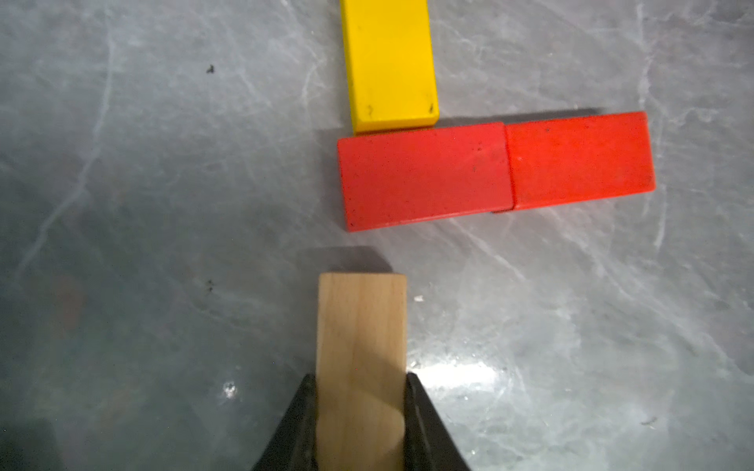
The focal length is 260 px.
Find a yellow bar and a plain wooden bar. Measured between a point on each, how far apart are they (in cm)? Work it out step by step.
Yellow bar: at (390, 61), depth ≈ 9.1 cm
Plain wooden bar: at (361, 326), depth ≈ 8.3 cm
Difference across the image ≈ 8.4 cm
Depth difference = 9.1 - 8.3 = 0.8 cm
Distance = sqrt(difference across the image^2 + depth difference^2) = sqrt(8.4^2 + 0.8^2) = 8.4 cm
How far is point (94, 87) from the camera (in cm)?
9.3
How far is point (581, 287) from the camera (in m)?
0.11
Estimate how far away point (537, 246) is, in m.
0.11
